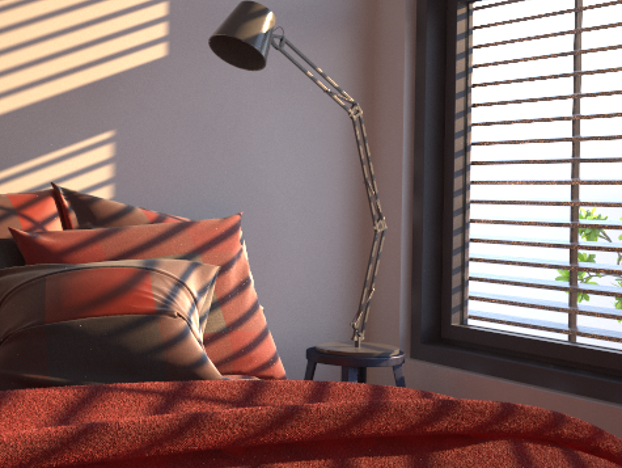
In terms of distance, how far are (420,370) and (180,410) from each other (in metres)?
2.17

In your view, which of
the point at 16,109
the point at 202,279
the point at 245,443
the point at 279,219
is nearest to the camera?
the point at 245,443

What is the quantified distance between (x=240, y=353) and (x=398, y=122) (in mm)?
1440

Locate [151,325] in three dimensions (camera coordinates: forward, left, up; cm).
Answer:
(284, 39, -23)

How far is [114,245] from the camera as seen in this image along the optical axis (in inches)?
131

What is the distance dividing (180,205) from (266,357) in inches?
37.4

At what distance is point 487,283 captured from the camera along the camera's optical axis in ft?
13.8

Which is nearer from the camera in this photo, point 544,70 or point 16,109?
point 16,109

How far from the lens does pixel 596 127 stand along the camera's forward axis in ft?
12.4

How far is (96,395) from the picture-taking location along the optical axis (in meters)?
2.16

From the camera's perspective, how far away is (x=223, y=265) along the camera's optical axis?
340 centimetres

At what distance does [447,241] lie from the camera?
14.2 ft

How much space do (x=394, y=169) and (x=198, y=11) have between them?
0.95 metres

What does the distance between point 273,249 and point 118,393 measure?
83.2 inches

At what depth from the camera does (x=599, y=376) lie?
12.0 feet

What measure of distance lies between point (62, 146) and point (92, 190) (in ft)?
0.61

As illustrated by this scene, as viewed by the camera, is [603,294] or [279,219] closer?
[603,294]

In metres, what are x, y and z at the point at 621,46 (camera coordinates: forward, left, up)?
(3.70, -0.95, 0.58)

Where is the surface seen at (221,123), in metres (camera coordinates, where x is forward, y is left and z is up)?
(4.15, 0.32, 0.39)

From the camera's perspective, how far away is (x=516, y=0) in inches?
161

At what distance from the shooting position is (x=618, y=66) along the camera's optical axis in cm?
371

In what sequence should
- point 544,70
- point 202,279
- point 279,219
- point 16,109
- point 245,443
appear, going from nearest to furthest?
point 245,443 < point 202,279 < point 16,109 < point 544,70 < point 279,219
